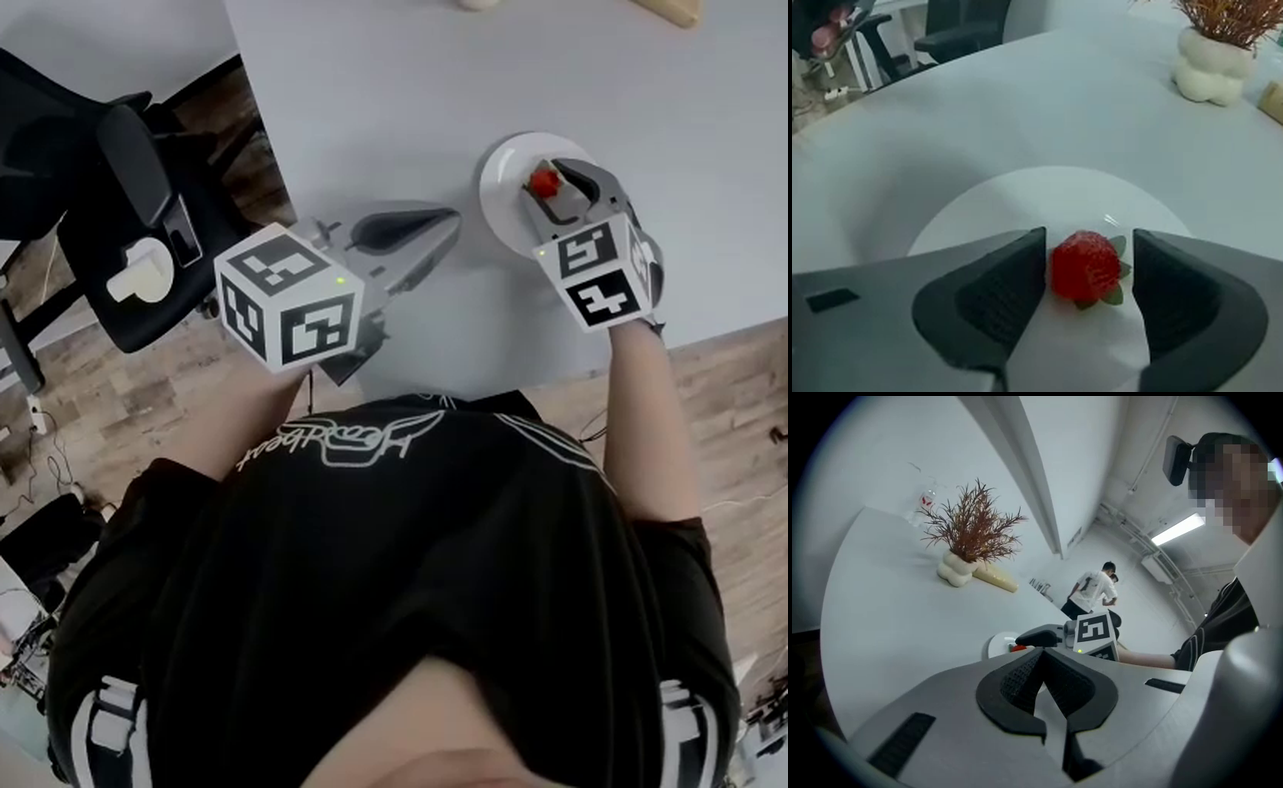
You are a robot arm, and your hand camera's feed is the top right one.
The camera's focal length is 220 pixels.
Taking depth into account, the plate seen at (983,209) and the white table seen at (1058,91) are 6 inches apart.
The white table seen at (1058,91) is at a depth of 9 inches.
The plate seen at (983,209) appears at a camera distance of 5 inches.
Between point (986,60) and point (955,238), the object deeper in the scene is point (986,60).
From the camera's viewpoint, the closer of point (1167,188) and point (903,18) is point (1167,188).
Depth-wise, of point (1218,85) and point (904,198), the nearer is point (904,198).
